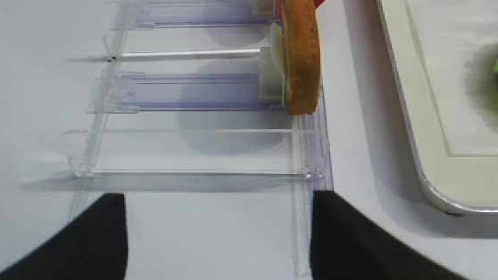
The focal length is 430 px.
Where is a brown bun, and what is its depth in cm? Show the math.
Location: (302, 49)
Opposite edges: (284, 44), (318, 42)
Apparent size = √((318 − 284)² + (44 − 42)²) = 34 px
Real size ≈ 2.0 cm
Distance from the camera = focal length × real size / apparent size = 430 × 2.0 / 34 = 25.3 cm
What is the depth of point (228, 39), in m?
0.393
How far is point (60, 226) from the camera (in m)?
0.301
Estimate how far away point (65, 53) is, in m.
0.399
